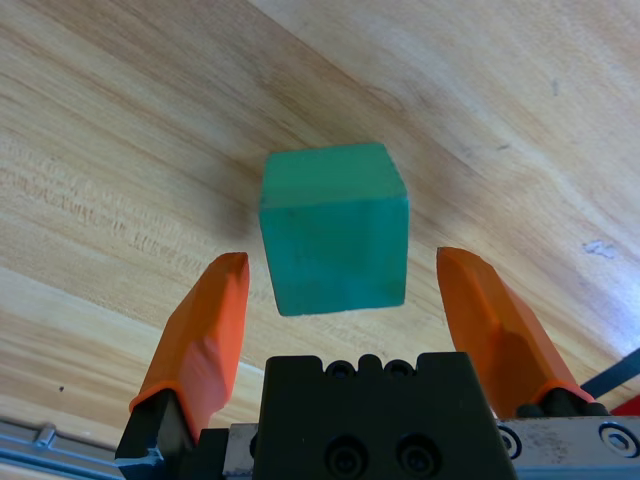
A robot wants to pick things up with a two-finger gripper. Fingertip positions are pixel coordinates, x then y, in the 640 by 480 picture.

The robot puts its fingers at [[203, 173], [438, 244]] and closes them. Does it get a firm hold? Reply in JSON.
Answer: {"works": true}

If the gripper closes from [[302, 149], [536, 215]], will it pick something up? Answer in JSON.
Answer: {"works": false, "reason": "finger_hits_object"}

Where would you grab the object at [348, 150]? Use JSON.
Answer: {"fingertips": [[242, 220], [421, 203]]}

